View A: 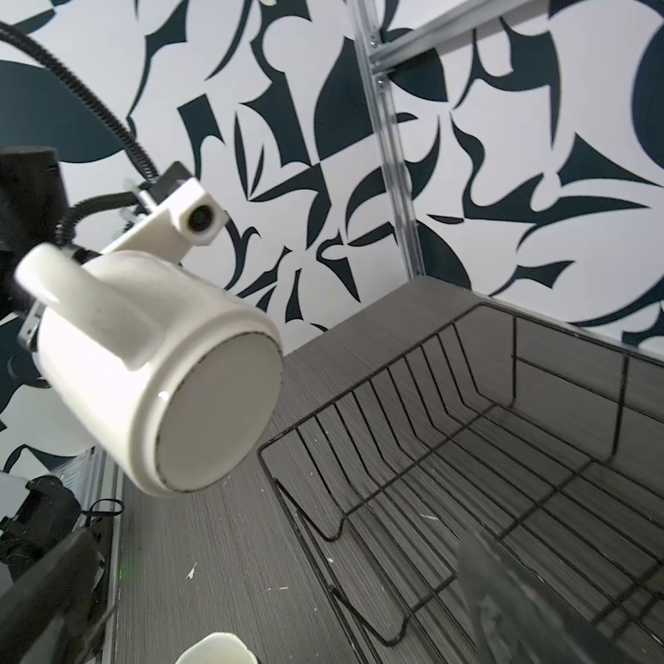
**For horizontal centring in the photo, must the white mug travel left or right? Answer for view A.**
right

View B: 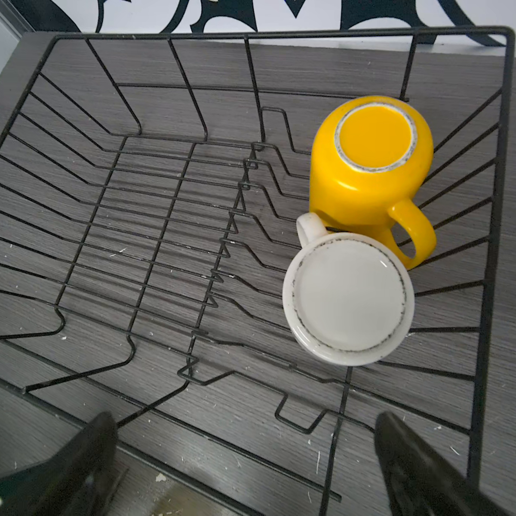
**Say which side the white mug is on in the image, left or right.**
right

